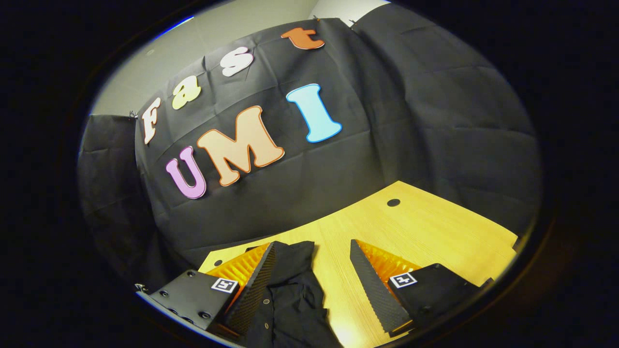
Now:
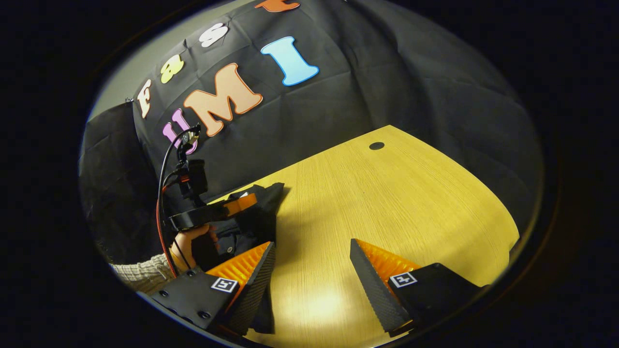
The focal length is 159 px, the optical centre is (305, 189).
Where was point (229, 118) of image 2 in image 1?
[247, 169]
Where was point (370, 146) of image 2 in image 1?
[388, 203]
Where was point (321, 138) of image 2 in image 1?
[339, 196]
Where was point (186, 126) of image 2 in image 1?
[196, 169]
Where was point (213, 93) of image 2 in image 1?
[233, 137]
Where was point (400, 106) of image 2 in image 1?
[406, 162]
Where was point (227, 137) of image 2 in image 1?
[242, 189]
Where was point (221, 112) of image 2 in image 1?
[239, 161]
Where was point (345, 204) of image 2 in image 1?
hidden
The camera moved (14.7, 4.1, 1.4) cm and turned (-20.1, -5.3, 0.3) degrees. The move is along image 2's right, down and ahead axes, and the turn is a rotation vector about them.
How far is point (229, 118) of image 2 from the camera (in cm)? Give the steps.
Match in image 1: (247, 169)
Lens distortion: too large to triangulate
Depth by eye ≈ 60.5 cm
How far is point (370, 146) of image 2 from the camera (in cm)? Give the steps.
Match in image 1: (388, 203)
Lens distortion: too large to triangulate
Depth by eye ≈ 49.5 cm
